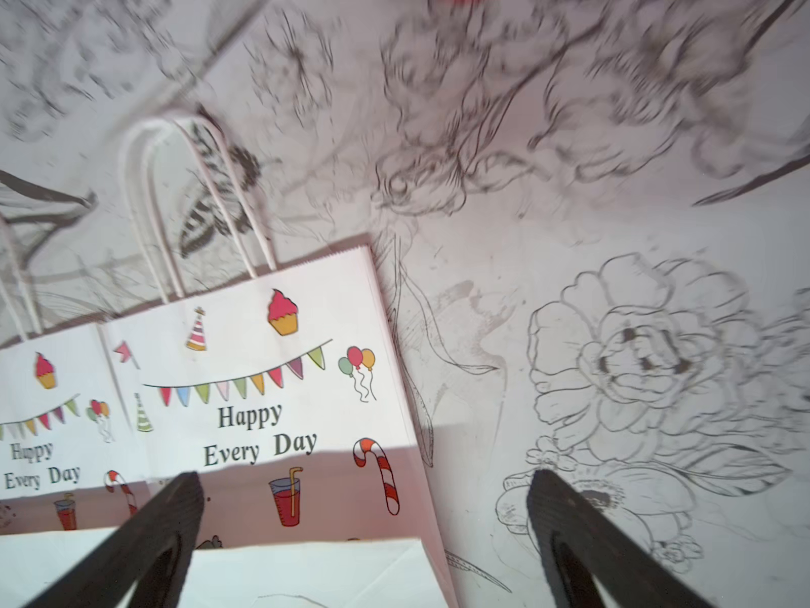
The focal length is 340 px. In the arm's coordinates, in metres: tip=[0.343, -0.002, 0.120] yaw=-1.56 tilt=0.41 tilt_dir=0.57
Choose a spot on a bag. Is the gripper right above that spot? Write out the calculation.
Bag: pixel (258, 378)
Spot straight below the gripper: (409, 364)
Gap right in the picture ≈ -0.101 m
Gap up in the picture ≈ -0.017 m
Picture right, in the arm's axes = (cos(yaw), sin(yaw)) = (cos(-1.56), sin(-1.56)) = (0.011, -1.000)
Picture up, in the arm's axes = (-sin(yaw), cos(yaw)) = (1.000, 0.011)
Move = gap right * picture right + gap up * picture up = -0.101 * (0.011, -1.000) + (-0.017) * (1.000, 0.011) = (-0.018, 0.101) m
Goal = tip + move = (0.343, -0.002) + (-0.018, 0.101) = (0.325, 0.099) m
Distance to move = sqrt((-0.018)^2 + 0.101^2) = 0.103 m
Lined up (within 0.02 m)? 0.103 >= 0.02, so no
